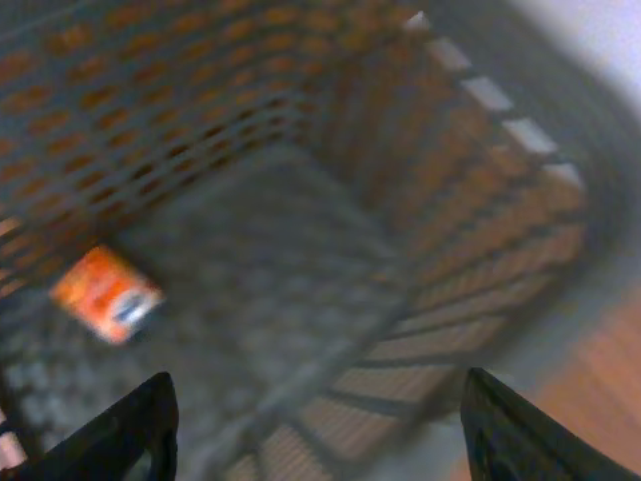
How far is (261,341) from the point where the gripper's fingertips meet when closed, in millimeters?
312

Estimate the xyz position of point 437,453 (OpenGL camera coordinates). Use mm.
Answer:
(43, -78, -158)

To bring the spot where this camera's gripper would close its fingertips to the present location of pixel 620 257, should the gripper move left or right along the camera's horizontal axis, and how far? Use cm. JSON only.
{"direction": "right", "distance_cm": 13.0}

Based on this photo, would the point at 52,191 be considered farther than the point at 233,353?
No

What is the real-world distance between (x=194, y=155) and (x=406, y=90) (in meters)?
0.203

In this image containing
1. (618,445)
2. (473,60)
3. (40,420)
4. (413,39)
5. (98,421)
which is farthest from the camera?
(618,445)

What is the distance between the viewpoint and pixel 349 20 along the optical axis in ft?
1.046

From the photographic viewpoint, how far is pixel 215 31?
0.315 metres

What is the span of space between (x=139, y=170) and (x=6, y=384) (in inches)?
8.27

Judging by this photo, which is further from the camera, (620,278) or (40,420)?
(40,420)

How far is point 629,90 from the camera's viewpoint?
42.2 cm

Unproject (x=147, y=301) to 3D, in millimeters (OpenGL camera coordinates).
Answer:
(-149, -52, -373)

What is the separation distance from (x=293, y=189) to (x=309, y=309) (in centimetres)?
12.8

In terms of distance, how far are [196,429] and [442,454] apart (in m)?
0.267

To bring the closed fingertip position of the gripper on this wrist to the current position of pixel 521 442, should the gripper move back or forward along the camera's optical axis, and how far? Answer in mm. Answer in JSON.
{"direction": "back", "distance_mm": 27}

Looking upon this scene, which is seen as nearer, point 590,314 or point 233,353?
point 590,314

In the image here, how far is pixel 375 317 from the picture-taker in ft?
1.359

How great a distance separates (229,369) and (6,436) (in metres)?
0.173

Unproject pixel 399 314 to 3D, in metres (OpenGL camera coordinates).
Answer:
(0.075, -0.069, -0.407)

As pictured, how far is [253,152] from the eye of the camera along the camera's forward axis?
457 mm

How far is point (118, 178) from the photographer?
0.359 m

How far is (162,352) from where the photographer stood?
0.384m

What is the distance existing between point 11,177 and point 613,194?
359 millimetres

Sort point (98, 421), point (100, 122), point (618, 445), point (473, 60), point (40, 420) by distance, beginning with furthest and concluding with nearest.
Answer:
point (618, 445), point (40, 420), point (100, 122), point (473, 60), point (98, 421)

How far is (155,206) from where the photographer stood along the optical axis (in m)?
0.420

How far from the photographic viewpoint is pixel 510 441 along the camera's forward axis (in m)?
0.072

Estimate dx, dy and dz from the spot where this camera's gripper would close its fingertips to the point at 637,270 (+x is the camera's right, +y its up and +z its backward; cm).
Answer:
(13.7, 2.1, -8.8)
